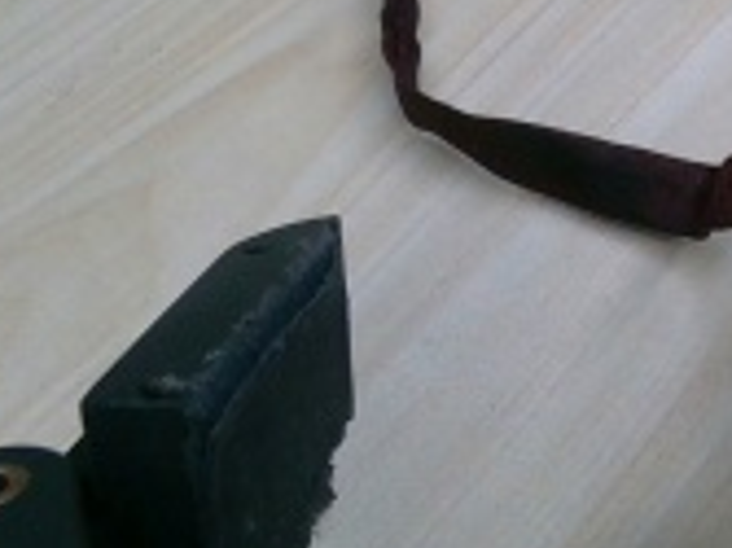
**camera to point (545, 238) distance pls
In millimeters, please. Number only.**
177

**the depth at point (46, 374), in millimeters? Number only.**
185

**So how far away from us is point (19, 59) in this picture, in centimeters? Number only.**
22.4

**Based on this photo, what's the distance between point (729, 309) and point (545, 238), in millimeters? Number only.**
37

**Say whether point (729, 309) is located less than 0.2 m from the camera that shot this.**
Yes

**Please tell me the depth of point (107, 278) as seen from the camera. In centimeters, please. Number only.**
19.2

